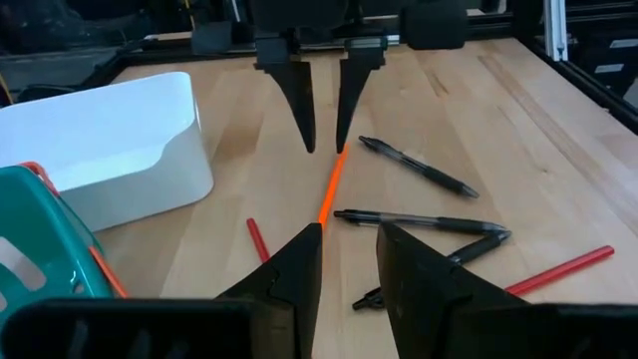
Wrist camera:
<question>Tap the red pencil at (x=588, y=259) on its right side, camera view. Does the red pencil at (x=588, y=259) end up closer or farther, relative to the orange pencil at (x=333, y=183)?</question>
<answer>Closer.</answer>
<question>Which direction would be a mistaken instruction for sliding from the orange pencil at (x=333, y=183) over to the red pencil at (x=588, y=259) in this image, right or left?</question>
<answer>Left.</answer>
